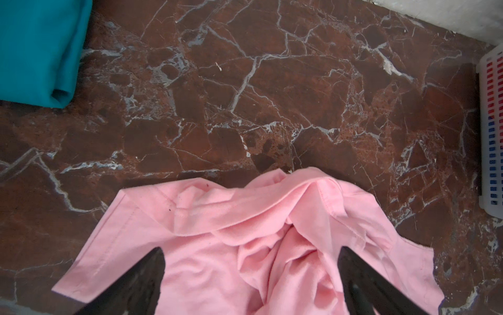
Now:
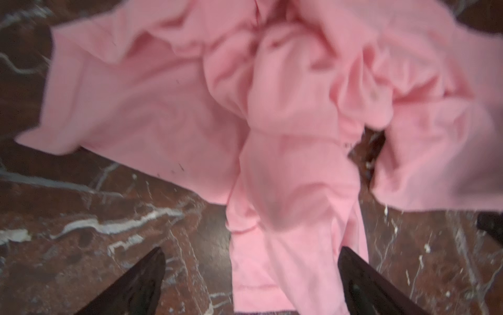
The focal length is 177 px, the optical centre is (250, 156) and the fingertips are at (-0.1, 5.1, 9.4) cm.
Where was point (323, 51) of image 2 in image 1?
[325, 286]
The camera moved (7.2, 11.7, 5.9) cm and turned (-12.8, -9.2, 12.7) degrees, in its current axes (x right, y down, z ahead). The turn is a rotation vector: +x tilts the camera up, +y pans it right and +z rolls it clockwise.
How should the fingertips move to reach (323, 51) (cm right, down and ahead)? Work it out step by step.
Match in image 1: (325, 286)
Lens distortion: small, but non-square pixels can throw off triangulation
Estimated depth ≈ 11.4 cm
Right of the camera ≈ 4.8 cm
Down from the camera ≈ -6.4 cm
Offset = (right, down, depth) − fingertips = (4.8, -6.4, 11.4) − (-0.1, 5.1, 9.4) = (4.9, -11.5, 2.0) cm
Between the fingers? no
